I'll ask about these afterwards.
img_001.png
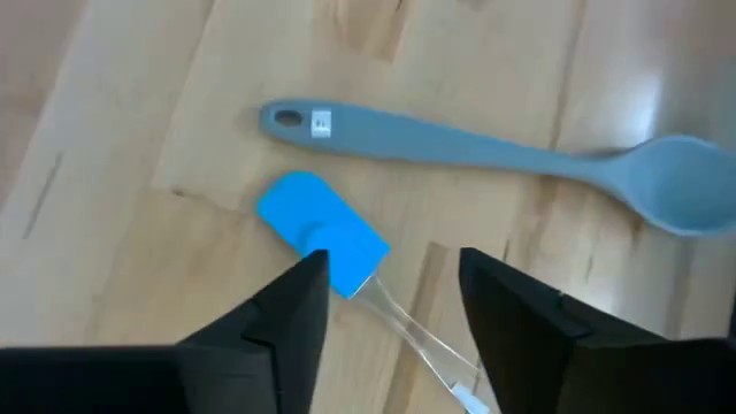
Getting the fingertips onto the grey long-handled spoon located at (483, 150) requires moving 4.8 cm right, 1.5 cm up and 8.9 cm forward.
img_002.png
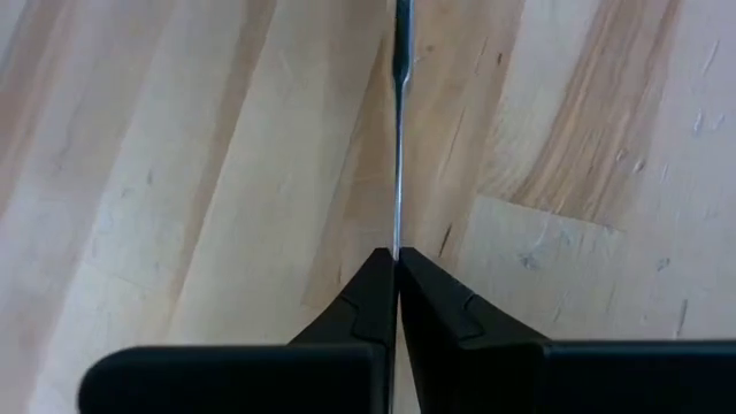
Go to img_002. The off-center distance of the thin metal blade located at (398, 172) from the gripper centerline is 0.2 cm left.
